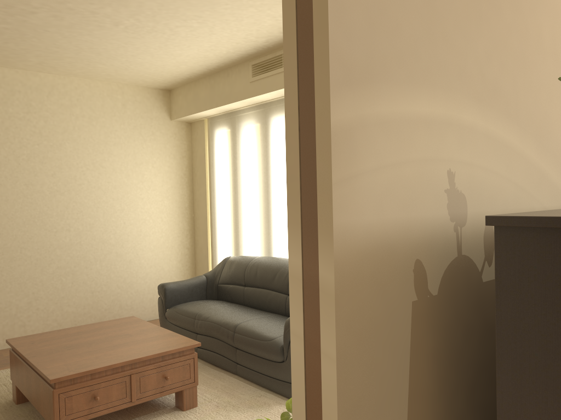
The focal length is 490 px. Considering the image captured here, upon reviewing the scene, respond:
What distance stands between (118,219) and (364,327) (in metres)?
5.59

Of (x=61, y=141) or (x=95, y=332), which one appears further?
(x=61, y=141)

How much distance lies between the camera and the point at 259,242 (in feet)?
18.2

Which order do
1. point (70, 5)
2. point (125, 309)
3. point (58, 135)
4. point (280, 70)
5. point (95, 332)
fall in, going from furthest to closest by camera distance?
point (125, 309) > point (58, 135) > point (280, 70) > point (95, 332) > point (70, 5)

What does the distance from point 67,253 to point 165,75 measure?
2.35 meters

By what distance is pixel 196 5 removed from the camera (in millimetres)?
3646

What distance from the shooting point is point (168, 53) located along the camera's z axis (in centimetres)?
481

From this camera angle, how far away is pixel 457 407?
1.03m

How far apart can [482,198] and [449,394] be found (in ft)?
1.41

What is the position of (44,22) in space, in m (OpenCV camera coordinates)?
(-1.90, -1.51, 3.92)

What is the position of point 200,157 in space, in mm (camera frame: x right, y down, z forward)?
(-1063, -705, 6481)

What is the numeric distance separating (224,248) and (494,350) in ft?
16.8

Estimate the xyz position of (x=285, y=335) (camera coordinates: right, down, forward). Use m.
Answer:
(0.04, 0.95, 3.67)

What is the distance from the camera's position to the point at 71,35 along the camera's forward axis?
4242 millimetres

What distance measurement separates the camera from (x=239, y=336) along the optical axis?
4.11 metres

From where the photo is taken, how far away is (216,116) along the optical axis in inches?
241

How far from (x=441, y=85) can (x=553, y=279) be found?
44cm

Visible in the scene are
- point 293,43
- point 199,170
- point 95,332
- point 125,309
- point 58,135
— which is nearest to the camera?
point 293,43

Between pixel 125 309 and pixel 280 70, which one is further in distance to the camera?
pixel 125 309

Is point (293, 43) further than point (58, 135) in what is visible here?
No

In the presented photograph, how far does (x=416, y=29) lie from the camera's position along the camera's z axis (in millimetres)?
927

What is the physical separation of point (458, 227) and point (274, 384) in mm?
3096

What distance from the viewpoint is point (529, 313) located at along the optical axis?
0.79m
